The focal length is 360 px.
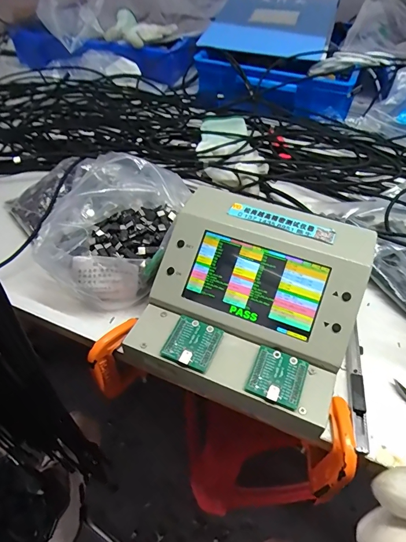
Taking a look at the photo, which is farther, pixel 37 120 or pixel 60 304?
pixel 37 120

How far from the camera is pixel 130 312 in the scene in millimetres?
345

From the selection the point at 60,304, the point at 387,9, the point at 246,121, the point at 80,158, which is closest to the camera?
the point at 60,304

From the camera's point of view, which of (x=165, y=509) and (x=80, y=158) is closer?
(x=80, y=158)

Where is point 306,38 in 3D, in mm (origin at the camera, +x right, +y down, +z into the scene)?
(188, -422, 653)

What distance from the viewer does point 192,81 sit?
0.74m

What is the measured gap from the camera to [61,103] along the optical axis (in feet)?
2.11

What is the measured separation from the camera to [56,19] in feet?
2.13

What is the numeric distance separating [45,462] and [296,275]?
24.44 inches

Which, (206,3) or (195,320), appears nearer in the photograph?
(195,320)

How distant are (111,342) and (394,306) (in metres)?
0.28

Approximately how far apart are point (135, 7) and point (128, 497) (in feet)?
4.06

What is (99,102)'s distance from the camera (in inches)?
26.59

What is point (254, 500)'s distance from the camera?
0.81 metres

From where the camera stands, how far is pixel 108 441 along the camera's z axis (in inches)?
37.34

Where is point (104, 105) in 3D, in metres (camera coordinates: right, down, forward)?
(-0.180, -0.303, 0.656)

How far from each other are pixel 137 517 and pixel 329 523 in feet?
1.52

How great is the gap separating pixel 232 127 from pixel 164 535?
35.61 inches

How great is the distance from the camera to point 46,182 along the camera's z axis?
1.396ft

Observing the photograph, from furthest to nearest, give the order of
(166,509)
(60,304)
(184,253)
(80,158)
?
(166,509) > (80,158) > (60,304) > (184,253)

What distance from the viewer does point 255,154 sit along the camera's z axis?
50.4 cm

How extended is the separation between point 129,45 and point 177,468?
981 mm

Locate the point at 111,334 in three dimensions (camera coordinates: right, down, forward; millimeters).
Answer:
(-79, 55, 310)
